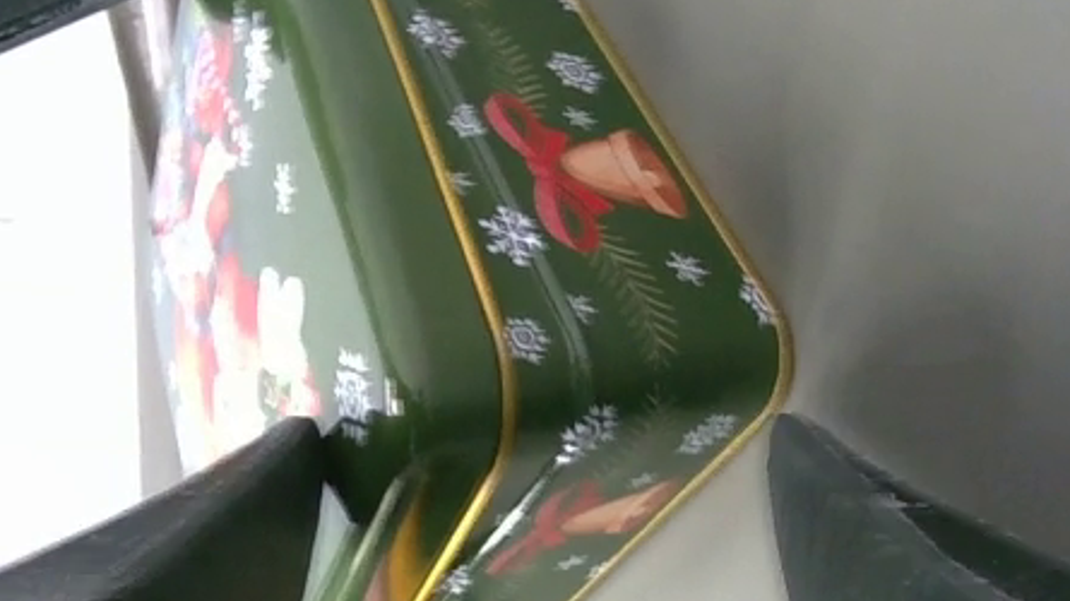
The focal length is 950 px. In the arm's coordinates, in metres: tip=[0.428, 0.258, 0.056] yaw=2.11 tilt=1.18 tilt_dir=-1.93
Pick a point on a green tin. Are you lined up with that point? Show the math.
Green tin: pixel (443, 246)
Going straight down, the gripper lands at: (546, 436)
Offset right in the picture ≈ 0.003 m
Offset up in the picture ≈ 0.030 m
Picture right, in the arm's axes = (cos(yaw), sin(yaw)) = (cos(2.11), sin(2.11)) = (-0.513, 0.858)
Picture up, in the arm's axes = (-sin(yaw), cos(yaw)) = (-0.858, -0.513)
Move = offset right · picture right + offset up · picture up = 0.003 · (-0.513, 0.858) + 0.030 · (-0.858, -0.513) = (-0.027, -0.013) m
Target = tip + move = (0.428, 0.258) + (-0.027, -0.013) = (0.401, 0.245) m
Length of the move = √((-0.027)² + (-0.013)²) = 0.030 m
Lined up (within 0.02 m)? 0.030 ≥ 0.02, so no
